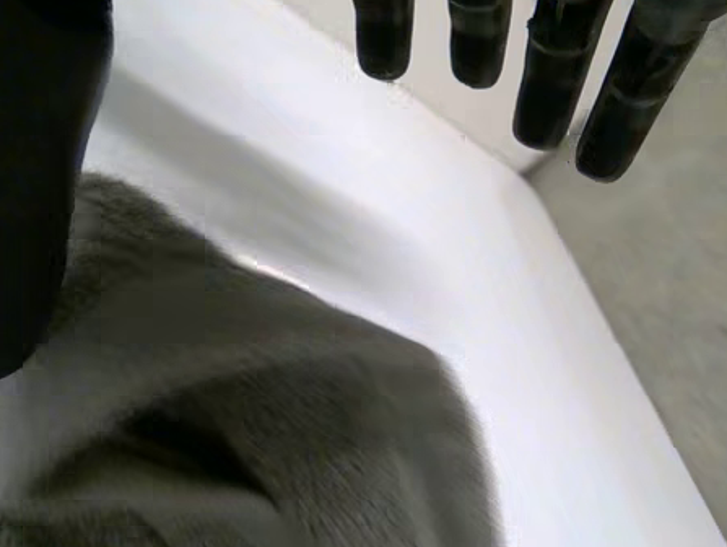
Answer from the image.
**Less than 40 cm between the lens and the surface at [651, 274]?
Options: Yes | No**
No

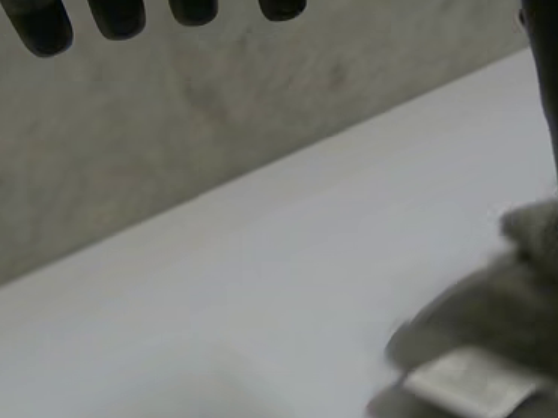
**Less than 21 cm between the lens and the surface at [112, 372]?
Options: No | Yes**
No

